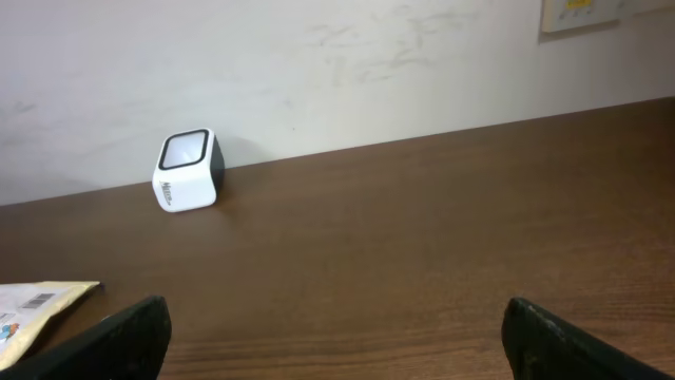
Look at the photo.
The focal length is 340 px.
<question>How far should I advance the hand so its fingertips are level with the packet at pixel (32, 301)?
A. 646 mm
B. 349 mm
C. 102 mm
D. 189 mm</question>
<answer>D</answer>
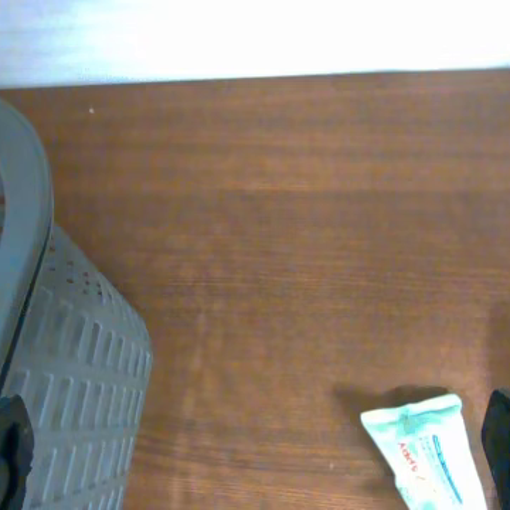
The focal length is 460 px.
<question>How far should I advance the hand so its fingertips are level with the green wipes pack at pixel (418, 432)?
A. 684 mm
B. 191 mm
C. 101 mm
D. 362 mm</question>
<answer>B</answer>
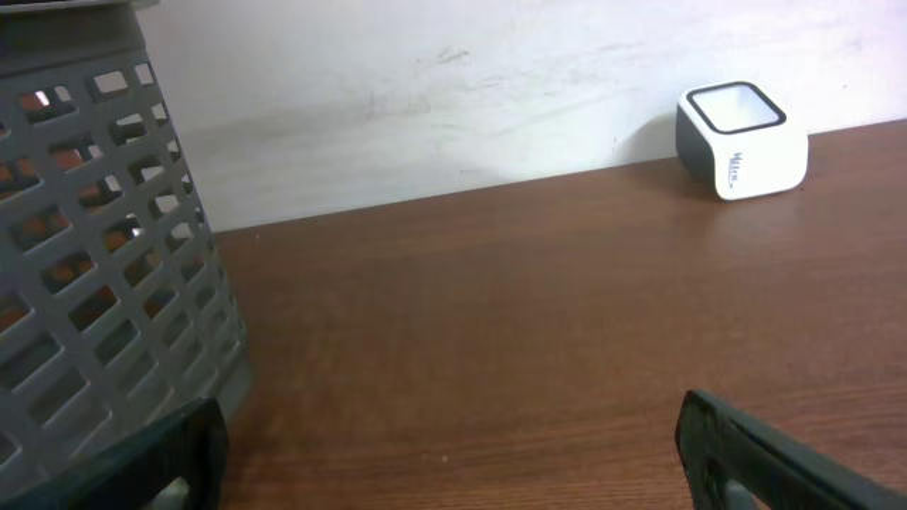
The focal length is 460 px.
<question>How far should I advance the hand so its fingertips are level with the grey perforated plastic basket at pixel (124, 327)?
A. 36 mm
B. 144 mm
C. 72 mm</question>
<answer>B</answer>
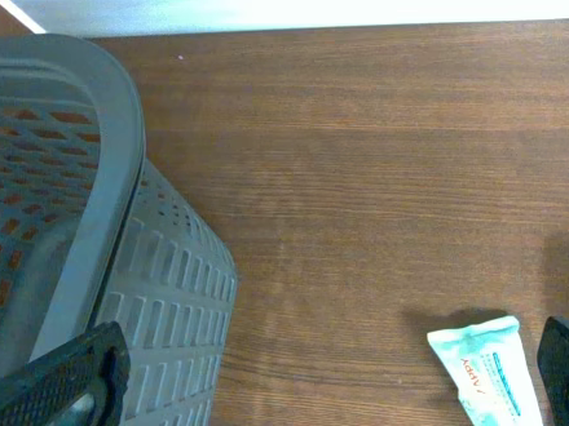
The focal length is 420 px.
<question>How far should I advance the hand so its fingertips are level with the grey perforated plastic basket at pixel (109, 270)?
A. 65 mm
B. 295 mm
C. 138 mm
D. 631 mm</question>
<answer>A</answer>
